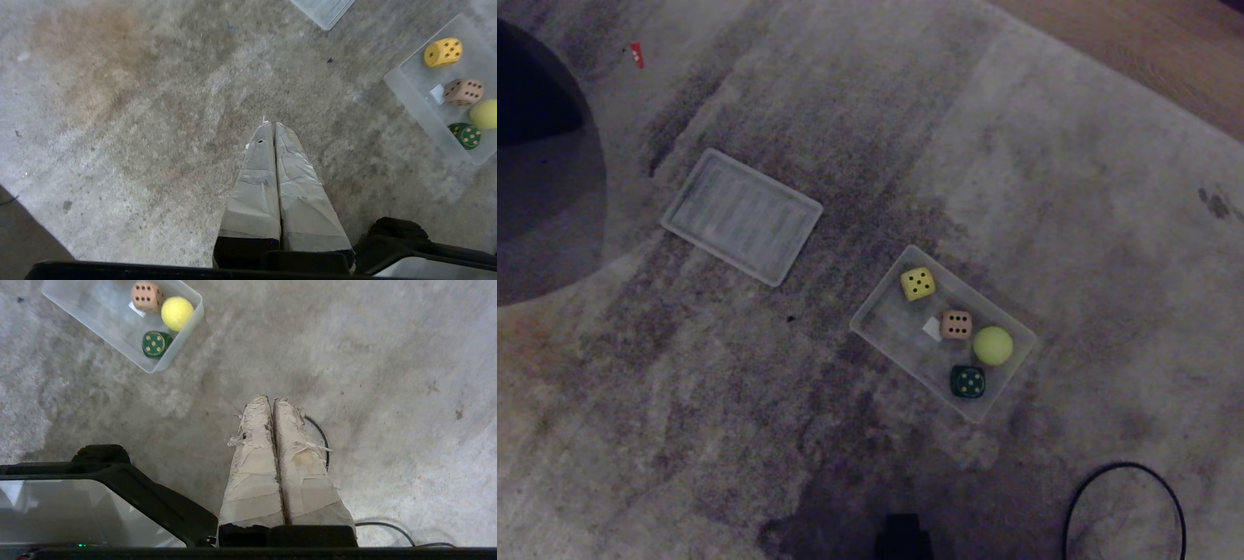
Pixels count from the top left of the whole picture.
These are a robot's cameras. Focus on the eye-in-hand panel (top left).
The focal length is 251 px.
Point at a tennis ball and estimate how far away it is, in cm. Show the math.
Location: (484, 114)
Edge pixels: (482, 100), (482, 128)
Apparent size = 128 - 100 = 28 px
Actual size ~ 6.2 cm
Depth = focal length * actual size / apparent size = 251 * 6.2 / 28 = 55.6 cm
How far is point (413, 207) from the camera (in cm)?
59.0
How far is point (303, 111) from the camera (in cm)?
58.0
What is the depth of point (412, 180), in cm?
59.0
